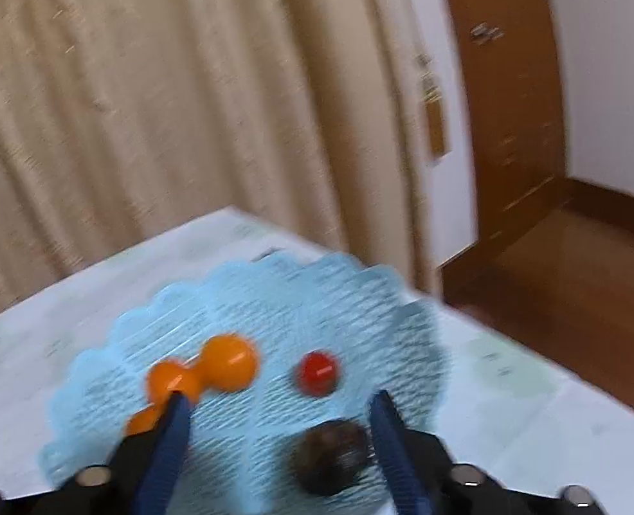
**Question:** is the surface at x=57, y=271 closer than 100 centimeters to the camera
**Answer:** yes

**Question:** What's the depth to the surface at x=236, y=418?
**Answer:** Approximately 21.4 centimeters.

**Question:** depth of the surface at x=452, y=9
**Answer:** 110.1 centimeters, roughly.

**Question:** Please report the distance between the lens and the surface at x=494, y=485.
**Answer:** Estimated at 6.8 centimeters.

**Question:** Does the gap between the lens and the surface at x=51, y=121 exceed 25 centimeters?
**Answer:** yes

